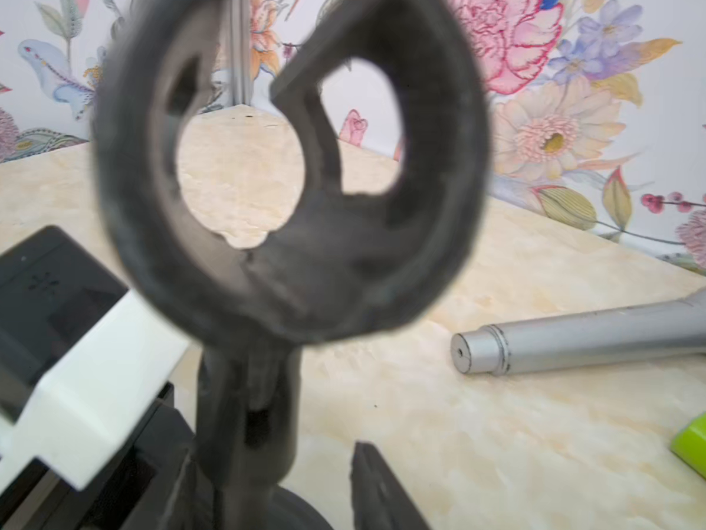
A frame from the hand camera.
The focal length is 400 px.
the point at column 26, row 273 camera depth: 8 centimetres.
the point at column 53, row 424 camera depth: 8 centimetres.
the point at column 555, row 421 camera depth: 29 centimetres.
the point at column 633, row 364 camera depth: 34 centimetres.
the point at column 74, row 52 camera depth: 50 centimetres.
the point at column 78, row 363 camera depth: 7 centimetres.
